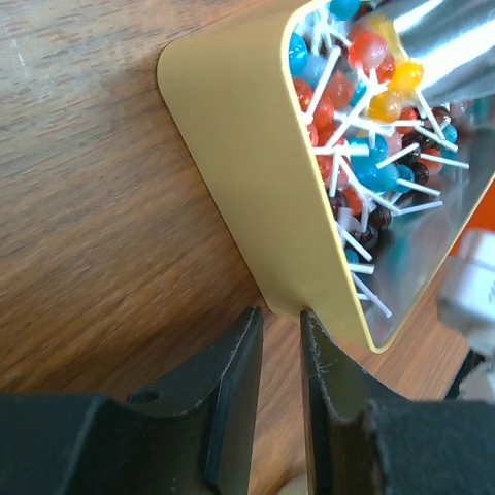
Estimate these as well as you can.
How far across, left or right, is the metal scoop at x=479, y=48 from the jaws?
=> 8 centimetres to the right.
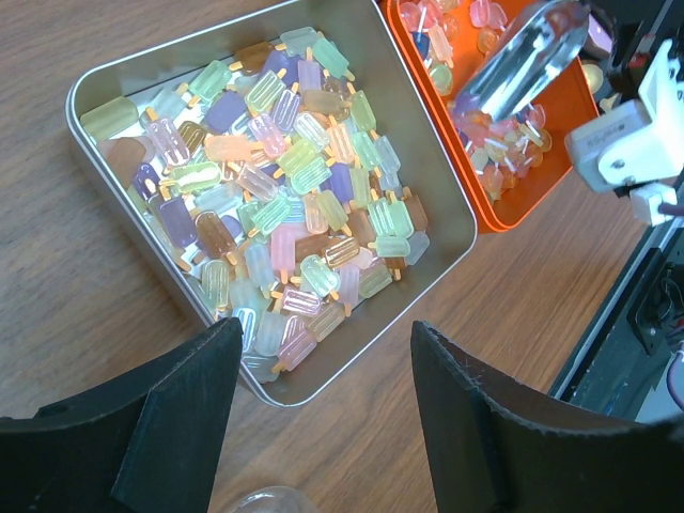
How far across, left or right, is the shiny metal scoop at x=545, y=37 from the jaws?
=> 16 centimetres to the right.
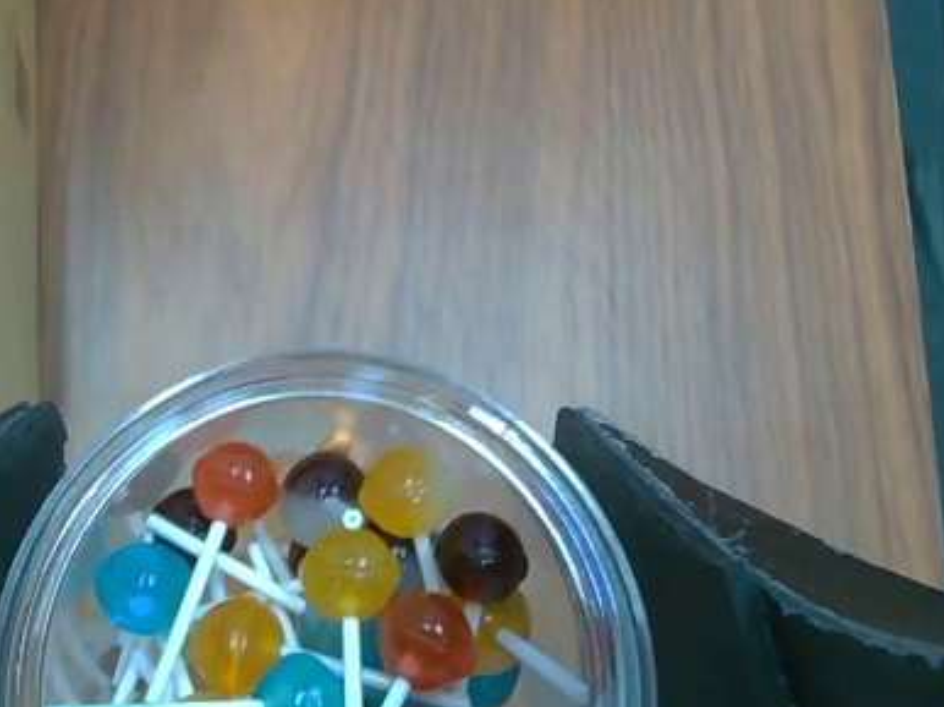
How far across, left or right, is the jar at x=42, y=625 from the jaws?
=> 3 centimetres to the left.
